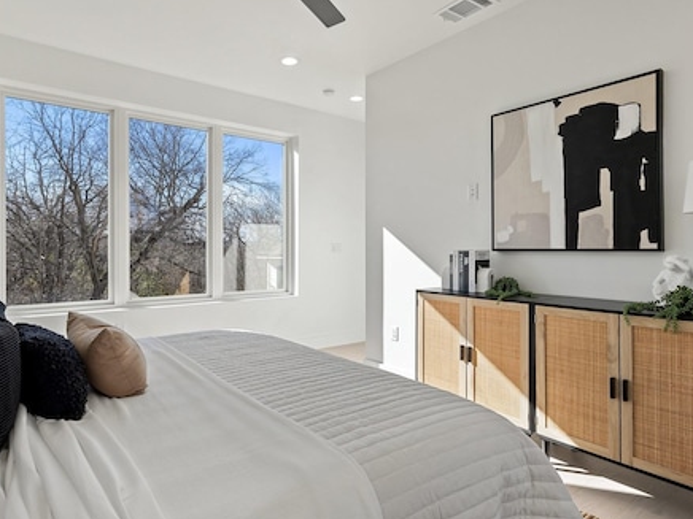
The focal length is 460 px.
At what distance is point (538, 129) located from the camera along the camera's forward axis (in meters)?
2.96

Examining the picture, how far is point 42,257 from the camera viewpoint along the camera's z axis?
3.55 meters

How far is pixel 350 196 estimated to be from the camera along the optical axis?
217 inches

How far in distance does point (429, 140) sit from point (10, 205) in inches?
129

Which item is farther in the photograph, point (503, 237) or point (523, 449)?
point (503, 237)

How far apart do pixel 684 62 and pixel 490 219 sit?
1.30m

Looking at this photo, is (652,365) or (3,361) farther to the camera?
(652,365)

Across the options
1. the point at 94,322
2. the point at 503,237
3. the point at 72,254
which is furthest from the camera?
the point at 72,254

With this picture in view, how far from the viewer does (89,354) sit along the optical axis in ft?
4.50

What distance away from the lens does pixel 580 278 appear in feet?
9.11

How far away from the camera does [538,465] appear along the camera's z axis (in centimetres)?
138

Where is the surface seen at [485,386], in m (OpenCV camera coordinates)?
(0.80, 0.74, 2.78)

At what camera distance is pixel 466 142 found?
11.2 ft

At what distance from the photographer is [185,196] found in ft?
14.3

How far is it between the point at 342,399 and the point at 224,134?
3.82 meters

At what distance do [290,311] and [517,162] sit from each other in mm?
2827

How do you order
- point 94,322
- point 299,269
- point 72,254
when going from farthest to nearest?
point 299,269, point 72,254, point 94,322

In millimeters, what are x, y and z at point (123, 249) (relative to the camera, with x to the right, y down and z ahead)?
(-1948, -82, 3907)

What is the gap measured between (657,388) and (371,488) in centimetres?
168

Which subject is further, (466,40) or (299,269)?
(299,269)

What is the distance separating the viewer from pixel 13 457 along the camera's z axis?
92cm

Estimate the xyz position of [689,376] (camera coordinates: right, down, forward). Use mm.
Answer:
(1403, 485, 2016)

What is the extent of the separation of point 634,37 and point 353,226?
3424 millimetres
